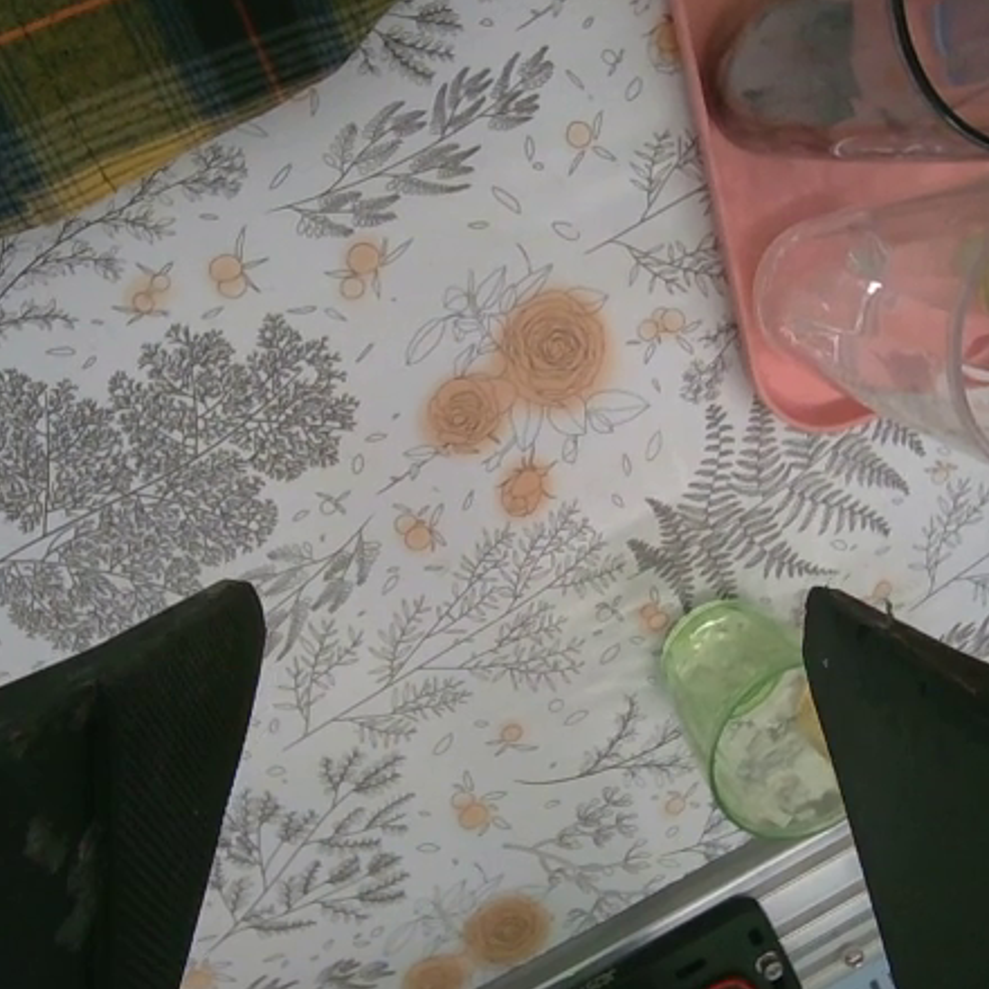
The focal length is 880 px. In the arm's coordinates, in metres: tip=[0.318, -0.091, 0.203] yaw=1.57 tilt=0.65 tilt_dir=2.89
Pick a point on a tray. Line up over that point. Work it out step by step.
Tray: pixel (763, 192)
Spot straight below the gripper: (439, 421)
Gap right in the image ≈ 0.124 m
Gap up in the image ≈ 0.085 m
Image right, in the arm's axes = (cos(yaw), sin(yaw)) = (cos(1.57), sin(1.57)) = (0.001, 1.000)
Image up, in the arm's axes = (-sin(yaw), cos(yaw)) = (-1.000, 0.001)
Move = gap right × image right + gap up × image up = 0.124 × (0.001, 1.000) + 0.085 × (-1.000, 0.001) = (-0.085, 0.124) m
Target = tip + move = (0.318, -0.091) + (-0.085, 0.124) = (0.233, 0.033) m
Distance to move = √((-0.085)² + 0.124²) = 0.150 m
Lined up already (within 0.02 m)? 0.150 ≥ 0.02, so no
